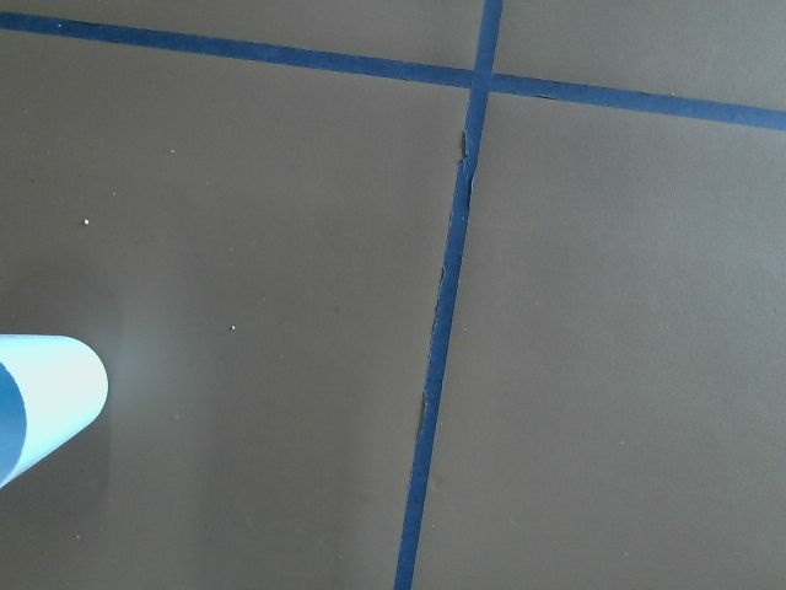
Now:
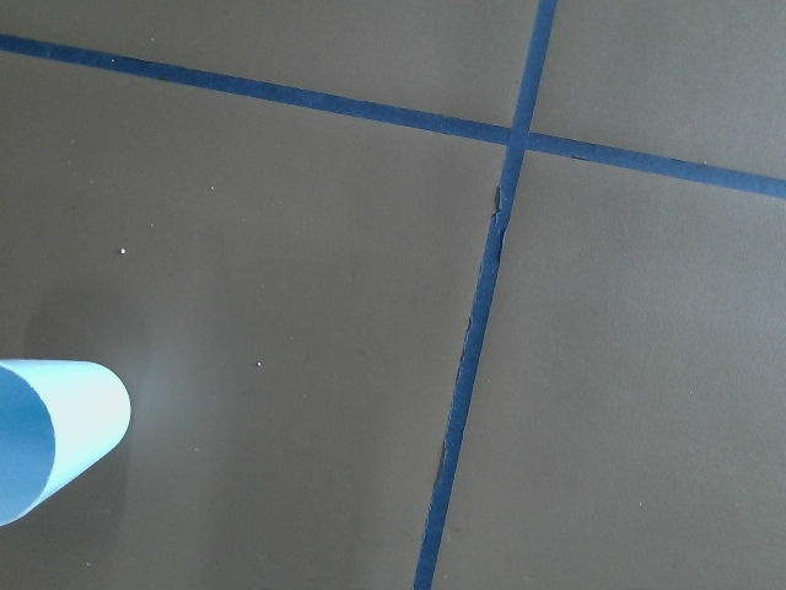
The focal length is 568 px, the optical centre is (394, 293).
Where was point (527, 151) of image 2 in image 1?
[491, 93]
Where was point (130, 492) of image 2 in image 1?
[114, 463]
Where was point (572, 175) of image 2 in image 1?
[538, 115]
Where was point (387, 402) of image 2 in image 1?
[364, 357]
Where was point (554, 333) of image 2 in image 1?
[528, 278]
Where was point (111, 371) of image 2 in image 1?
[83, 344]
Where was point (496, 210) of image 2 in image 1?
[463, 156]
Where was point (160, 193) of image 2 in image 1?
[119, 160]
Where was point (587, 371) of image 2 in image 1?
[563, 314]
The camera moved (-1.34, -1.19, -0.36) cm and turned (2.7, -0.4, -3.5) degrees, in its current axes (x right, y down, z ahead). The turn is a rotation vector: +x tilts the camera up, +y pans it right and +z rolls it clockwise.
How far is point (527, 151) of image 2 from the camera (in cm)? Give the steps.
Match in image 1: (491, 93)
Lens distortion: small
Without the rotation = (491, 93) rotated by (-2.7, 0.4, 3.5) degrees = (505, 129)
Shift in x = 505 - 527 = -22 px
Pixels from centre = 505 - 394 = 111 px
Depth = (focal length * move right - pixels from centre * move ahead) / shift = (568 * (-1.34) - 111 * (-0.36)) / (-22) = (-761.12 - (-39.96)) / (-22) = -721.16 / (-22) = 32.8 cm
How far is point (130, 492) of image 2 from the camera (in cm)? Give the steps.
Match in image 1: (114, 463)
Lens distortion: small
Without the rotation = (114, 463) rotated by (-2.7, 0.4, 3.5) degrees = (104, 474)
Shift in x = 104 - 130 = -26 px
Pixels from centre = 104 - 394 = -290 px
Depth = (focal length * move right - pixels from centre * move ahead) / shift = (568 * (-1.34) - (-290) * (-0.36)) / (-26) = (-761.12 - 104.4) / (-26) = -865.52 / (-26) = 33.3 cm
